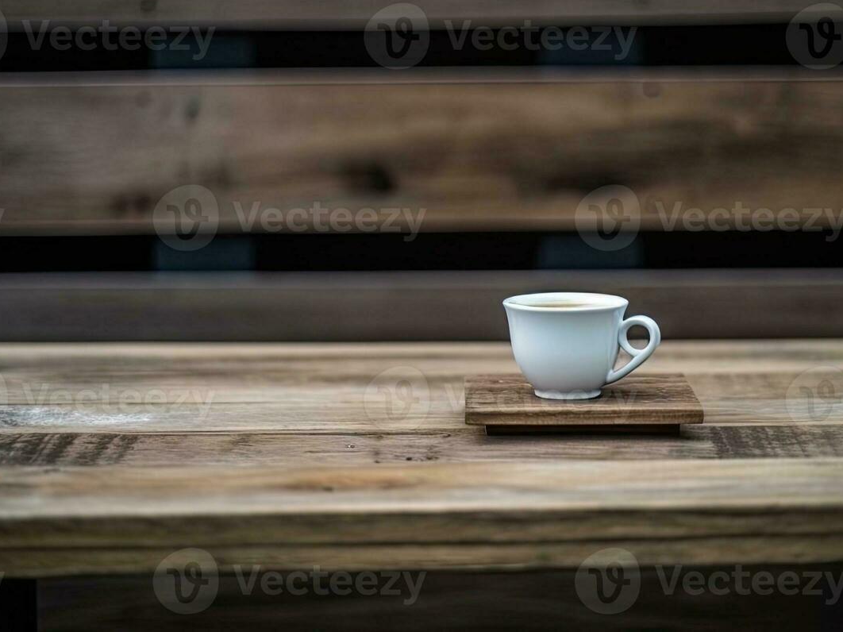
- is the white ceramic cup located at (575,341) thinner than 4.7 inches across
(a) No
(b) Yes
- b
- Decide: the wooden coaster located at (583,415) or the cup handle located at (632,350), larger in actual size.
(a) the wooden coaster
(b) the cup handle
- a
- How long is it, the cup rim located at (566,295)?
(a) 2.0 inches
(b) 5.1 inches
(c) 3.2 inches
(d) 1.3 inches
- c
